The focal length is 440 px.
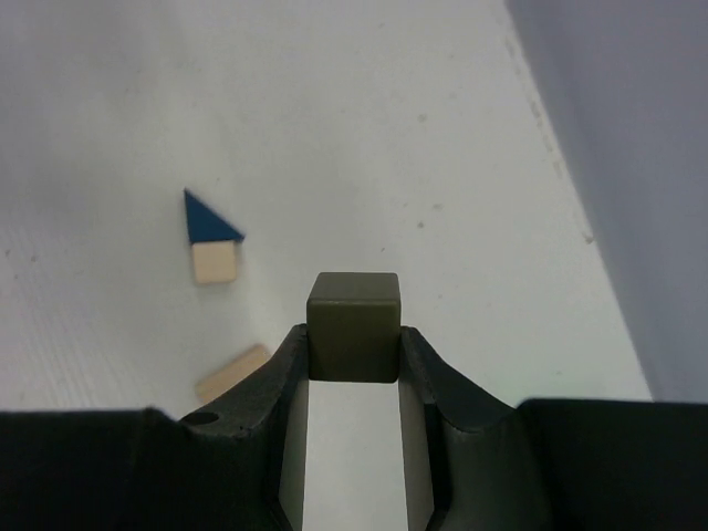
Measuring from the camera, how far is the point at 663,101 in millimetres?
418

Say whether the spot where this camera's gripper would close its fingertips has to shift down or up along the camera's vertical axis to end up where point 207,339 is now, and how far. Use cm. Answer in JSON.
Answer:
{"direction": "down", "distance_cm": 3.2}

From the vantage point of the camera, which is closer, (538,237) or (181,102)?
(181,102)

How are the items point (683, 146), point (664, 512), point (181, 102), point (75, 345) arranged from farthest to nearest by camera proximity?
1. point (683, 146)
2. point (181, 102)
3. point (75, 345)
4. point (664, 512)

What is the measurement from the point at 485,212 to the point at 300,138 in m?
0.182

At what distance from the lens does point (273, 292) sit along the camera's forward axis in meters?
0.341

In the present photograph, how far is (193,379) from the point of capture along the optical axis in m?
0.320

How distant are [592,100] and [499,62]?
12.1cm

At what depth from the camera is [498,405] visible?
0.078 metres

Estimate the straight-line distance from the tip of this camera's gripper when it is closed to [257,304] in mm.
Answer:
204

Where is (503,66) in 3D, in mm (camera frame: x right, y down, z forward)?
(140, -204, 428)

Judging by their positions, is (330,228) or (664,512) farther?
(330,228)

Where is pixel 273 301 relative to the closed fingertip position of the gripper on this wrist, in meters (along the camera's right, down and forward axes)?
(-0.068, 0.005, 0.192)

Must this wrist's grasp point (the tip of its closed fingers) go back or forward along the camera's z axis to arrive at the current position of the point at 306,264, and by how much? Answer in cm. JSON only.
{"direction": "forward", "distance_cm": 19.9}

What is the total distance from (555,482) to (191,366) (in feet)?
1.062

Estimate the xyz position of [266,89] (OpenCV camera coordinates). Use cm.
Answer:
(-7.7, -14.7, 34.6)

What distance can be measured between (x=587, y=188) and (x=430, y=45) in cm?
21.8

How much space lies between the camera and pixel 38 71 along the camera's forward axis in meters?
0.294

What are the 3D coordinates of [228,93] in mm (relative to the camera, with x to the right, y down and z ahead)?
(-105, -139, 336)

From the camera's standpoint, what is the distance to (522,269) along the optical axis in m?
0.418

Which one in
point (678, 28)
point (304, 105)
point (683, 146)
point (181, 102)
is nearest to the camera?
point (181, 102)

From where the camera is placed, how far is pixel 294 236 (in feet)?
1.138

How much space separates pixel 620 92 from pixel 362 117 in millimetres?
282

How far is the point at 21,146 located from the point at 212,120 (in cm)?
12.6

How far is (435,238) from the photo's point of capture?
0.389 m

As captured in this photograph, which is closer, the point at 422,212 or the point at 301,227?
the point at 301,227

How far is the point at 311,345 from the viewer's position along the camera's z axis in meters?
0.128
